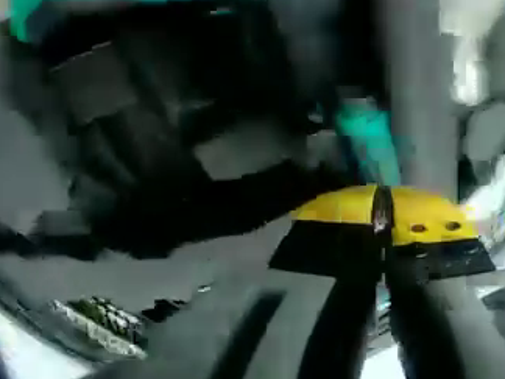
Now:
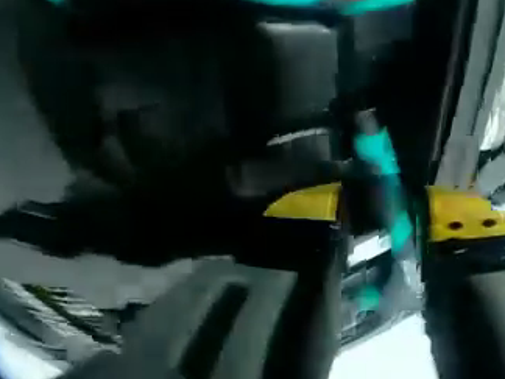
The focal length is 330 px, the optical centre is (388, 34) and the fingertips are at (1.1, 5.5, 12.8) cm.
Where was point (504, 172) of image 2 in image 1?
[504, 121]
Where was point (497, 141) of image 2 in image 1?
[482, 90]
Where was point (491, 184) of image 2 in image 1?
[494, 136]
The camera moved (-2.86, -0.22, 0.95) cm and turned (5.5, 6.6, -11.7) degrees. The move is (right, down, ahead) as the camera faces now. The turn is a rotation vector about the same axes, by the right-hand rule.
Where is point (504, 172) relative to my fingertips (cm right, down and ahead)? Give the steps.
Match in image 1: (504, 121)
Lens distortion: too large to triangulate
Depth ≈ 16.1 cm
Right of the camera ≈ 6.3 cm
Down from the camera ≈ 7.5 cm
From the fingertips = (right, down, depth) - fingertips = (6.3, 7.5, 16.1) - (1.1, 5.5, 12.8) = (5.2, 2.0, 3.3) cm
Between the fingers? no
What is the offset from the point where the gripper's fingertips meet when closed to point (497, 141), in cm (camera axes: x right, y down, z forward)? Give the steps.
Match in image 1: (482, 90)
Lens distortion: too large to triangulate
Depth ≈ 14.0 cm
Right of the camera ≈ 5.0 cm
Down from the camera ≈ 4.9 cm
From the fingertips = (right, down, depth) - fingertips = (5.0, 4.9, 14.0) - (1.1, 5.5, 12.8) = (3.9, -0.6, 1.2) cm
Between the fingers? maybe
